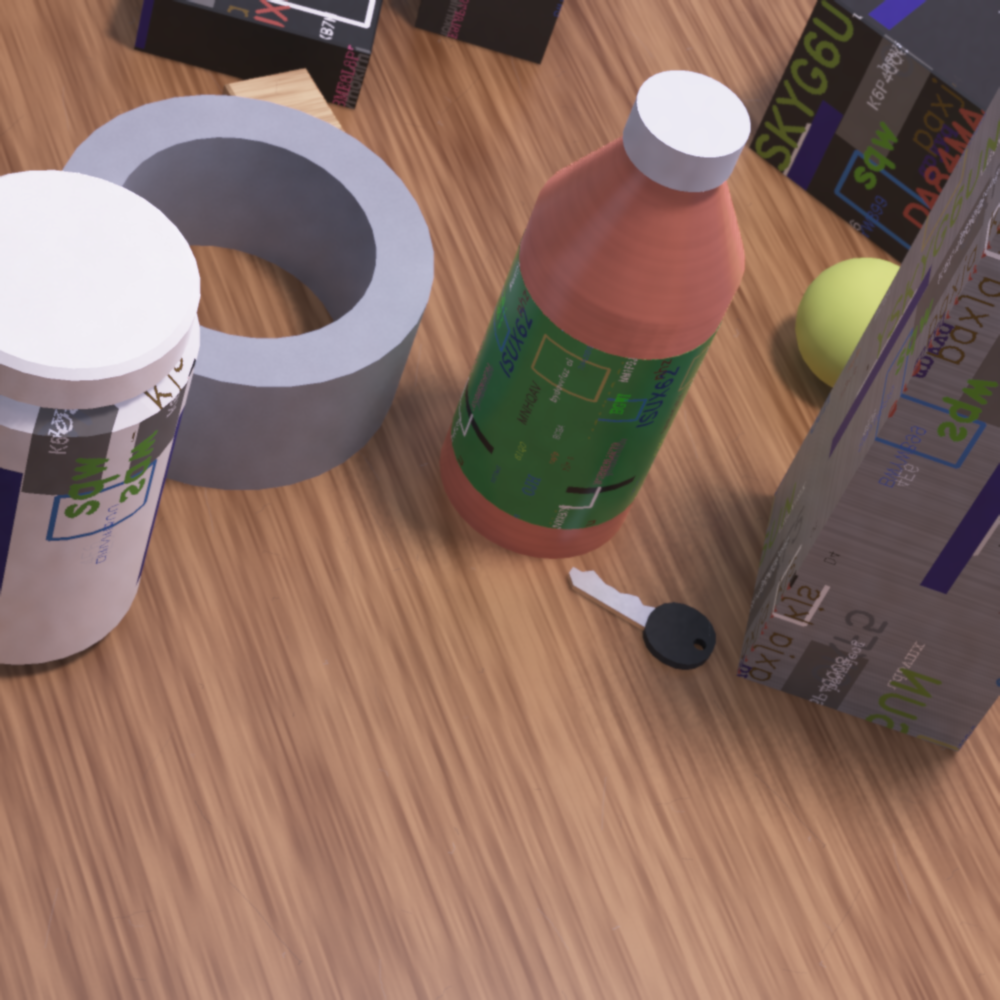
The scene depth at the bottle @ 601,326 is 71 centimetres.
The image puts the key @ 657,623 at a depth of 78 centimetres.
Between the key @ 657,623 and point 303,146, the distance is 17 centimetres.
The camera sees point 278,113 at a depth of 80 centimetres.
